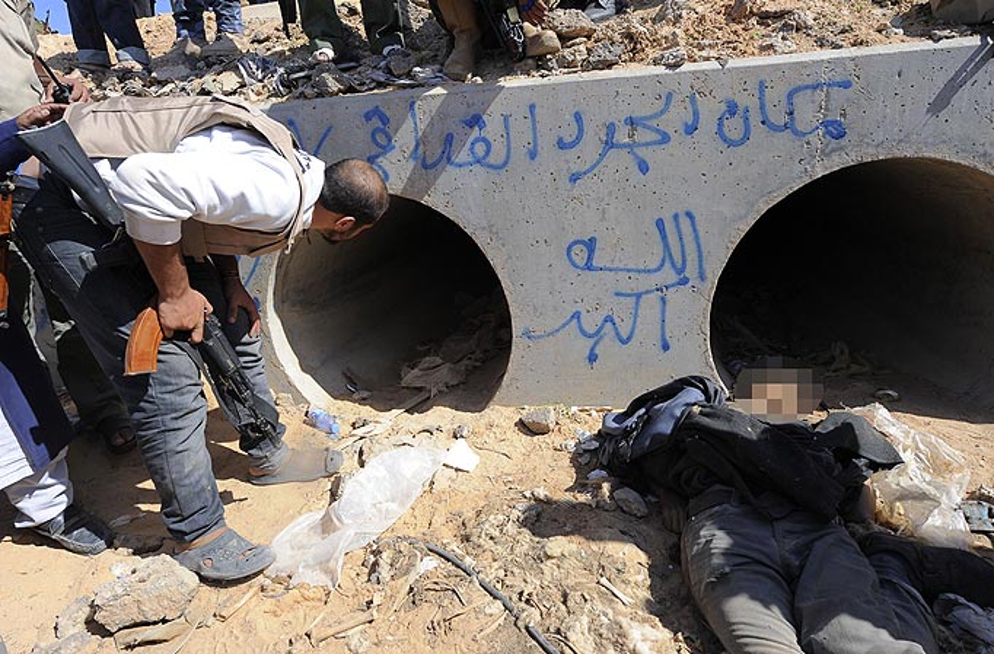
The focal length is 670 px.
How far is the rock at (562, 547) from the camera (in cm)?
278.5
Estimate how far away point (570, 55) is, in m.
3.777
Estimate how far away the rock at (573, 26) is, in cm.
393.8
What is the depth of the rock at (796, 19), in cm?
374.6
